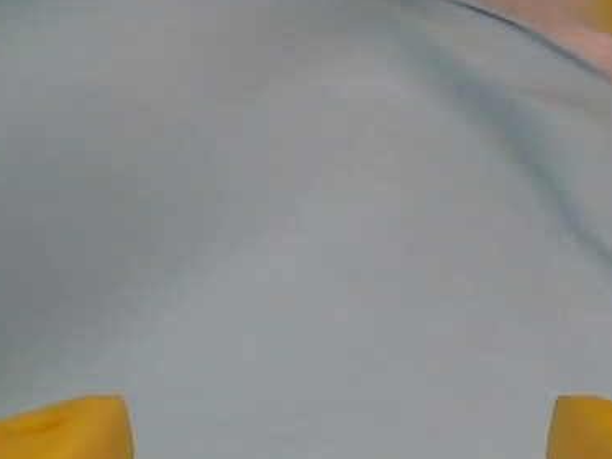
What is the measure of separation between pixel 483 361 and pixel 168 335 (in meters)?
0.130

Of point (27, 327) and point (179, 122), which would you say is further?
point (179, 122)

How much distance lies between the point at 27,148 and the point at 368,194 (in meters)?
0.144

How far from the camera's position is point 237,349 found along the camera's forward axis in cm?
25.2

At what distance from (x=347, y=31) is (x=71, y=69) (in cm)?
13.2

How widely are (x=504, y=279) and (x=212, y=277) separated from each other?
13.0 cm

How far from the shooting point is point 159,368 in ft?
0.800

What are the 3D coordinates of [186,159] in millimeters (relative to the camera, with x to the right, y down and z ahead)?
(-51, -30, 276)

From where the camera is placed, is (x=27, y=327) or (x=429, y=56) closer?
(x=27, y=327)

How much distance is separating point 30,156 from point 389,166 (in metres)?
0.154

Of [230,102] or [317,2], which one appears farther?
[317,2]

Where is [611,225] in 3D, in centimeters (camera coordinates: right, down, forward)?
(15.1, -0.2, 31.2)

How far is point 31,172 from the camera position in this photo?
0.850 ft

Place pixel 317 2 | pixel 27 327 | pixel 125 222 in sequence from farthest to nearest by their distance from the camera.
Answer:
pixel 317 2, pixel 125 222, pixel 27 327

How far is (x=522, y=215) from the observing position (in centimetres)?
30.2

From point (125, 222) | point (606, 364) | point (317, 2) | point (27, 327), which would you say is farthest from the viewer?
point (317, 2)

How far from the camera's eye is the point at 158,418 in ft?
0.781

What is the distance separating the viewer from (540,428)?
0.877 feet

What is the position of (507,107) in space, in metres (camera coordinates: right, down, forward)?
(0.104, -0.063, 0.324)

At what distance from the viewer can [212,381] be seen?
247 millimetres

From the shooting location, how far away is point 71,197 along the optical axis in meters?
0.259

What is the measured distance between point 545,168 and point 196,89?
17.4 centimetres

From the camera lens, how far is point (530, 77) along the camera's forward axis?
33.5 cm
